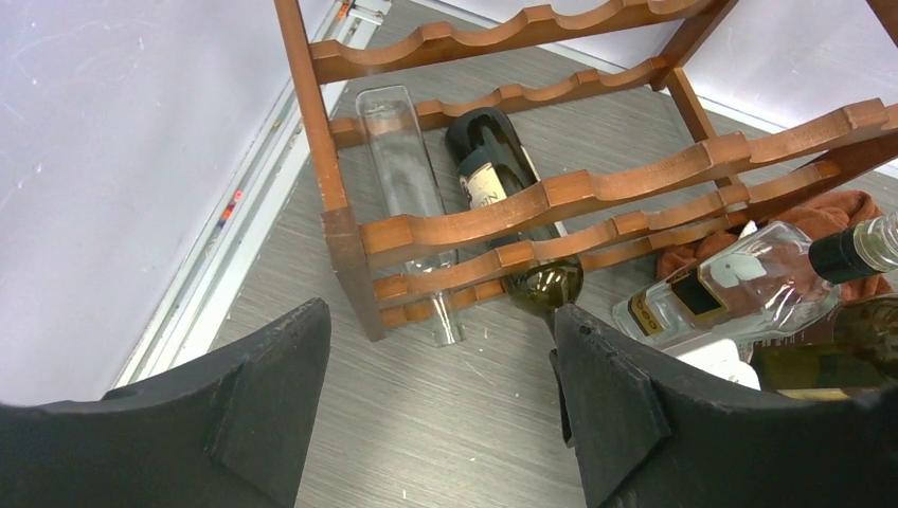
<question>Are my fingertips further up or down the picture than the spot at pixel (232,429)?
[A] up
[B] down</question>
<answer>A</answer>
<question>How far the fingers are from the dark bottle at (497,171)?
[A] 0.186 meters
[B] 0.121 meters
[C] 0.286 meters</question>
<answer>C</answer>
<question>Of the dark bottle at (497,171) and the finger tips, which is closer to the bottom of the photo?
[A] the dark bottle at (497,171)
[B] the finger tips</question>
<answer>B</answer>
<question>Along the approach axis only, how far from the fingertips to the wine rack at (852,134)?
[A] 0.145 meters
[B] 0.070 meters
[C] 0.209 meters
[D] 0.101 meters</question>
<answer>A</answer>
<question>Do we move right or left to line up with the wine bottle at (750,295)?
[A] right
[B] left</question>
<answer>A</answer>
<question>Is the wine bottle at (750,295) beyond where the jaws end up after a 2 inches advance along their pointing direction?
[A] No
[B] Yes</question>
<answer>B</answer>
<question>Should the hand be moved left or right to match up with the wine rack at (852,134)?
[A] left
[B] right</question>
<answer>B</answer>
